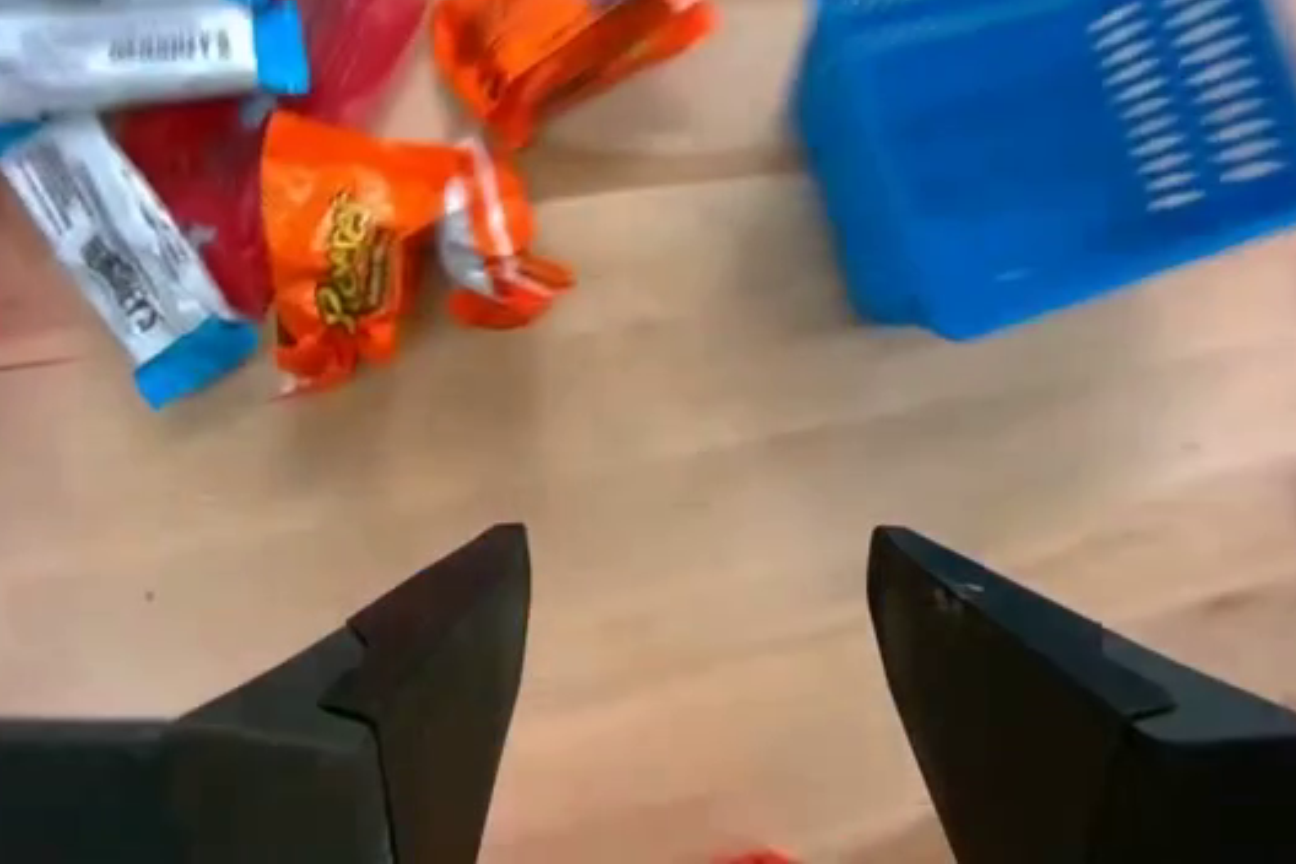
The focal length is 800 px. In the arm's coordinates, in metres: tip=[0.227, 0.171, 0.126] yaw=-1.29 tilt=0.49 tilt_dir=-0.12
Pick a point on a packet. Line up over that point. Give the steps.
Packet: pixel (126, 254)
Where the gripper would land: (576, 534)
Gap right in the picture ≈ -0.124 m
Gap up in the picture ≈ 0.074 m
Picture right, in the arm's axes = (cos(yaw), sin(yaw)) = (cos(-1.29), sin(-1.29)) = (0.277, -0.961)
Picture up, in the arm's axes = (-sin(yaw), cos(yaw)) = (0.961, 0.277)
Move = gap right × picture right + gap up × picture up = -0.124 × (0.277, -0.961) + 0.074 × (0.961, 0.277) = (0.037, 0.140) m
Target = tip + move = (0.227, 0.171) + (0.037, 0.140) = (0.264, 0.311) m
Distance to move = √(0.037² + 0.140²) = 0.145 m
Already lined up (within 0.02 m)? 0.145 ≥ 0.02, so no
